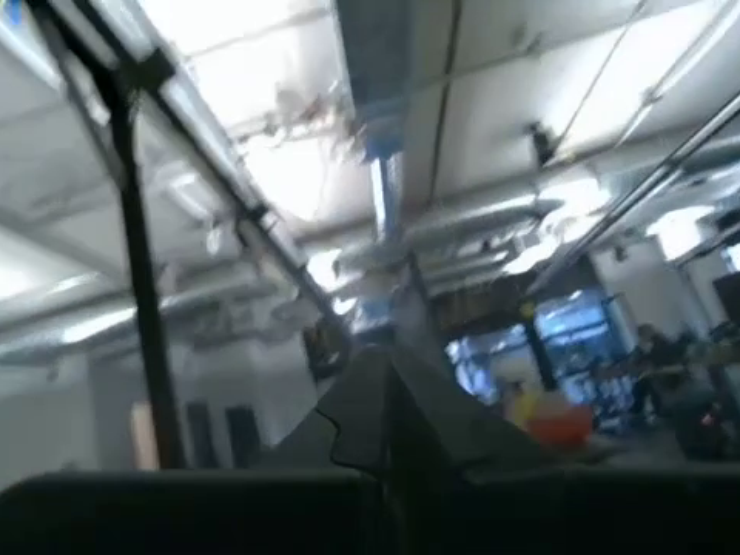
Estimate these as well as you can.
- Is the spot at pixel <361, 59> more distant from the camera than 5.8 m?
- no
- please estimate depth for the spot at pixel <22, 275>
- 3.25 m
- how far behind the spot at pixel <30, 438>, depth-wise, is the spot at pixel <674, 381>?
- 0.92 m
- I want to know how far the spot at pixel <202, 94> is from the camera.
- 2.38 m
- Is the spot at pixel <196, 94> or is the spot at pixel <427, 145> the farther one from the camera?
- the spot at pixel <427, 145>
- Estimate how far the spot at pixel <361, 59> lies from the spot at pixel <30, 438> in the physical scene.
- 3.80 m
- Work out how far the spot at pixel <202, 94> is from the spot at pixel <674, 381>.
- 4.65 m
